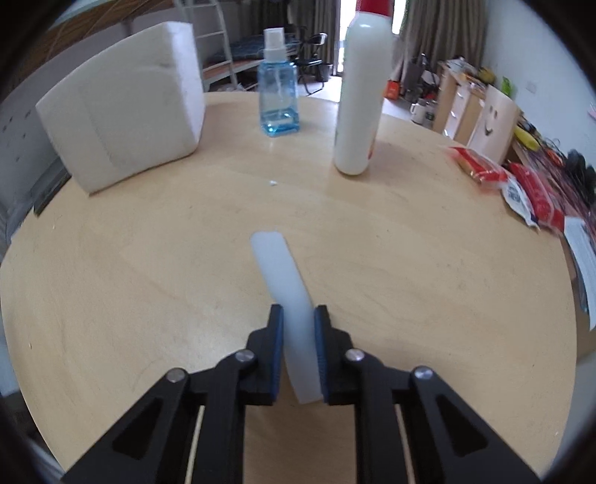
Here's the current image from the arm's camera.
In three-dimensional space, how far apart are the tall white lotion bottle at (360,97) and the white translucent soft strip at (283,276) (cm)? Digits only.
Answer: 13.9
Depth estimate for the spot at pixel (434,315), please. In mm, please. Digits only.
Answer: 129
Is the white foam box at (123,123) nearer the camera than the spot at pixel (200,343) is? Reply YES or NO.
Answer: NO
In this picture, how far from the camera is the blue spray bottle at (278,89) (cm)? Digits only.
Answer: 19.5
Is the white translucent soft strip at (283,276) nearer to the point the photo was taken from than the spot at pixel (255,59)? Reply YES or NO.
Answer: YES
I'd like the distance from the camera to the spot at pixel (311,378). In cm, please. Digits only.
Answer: 11.1
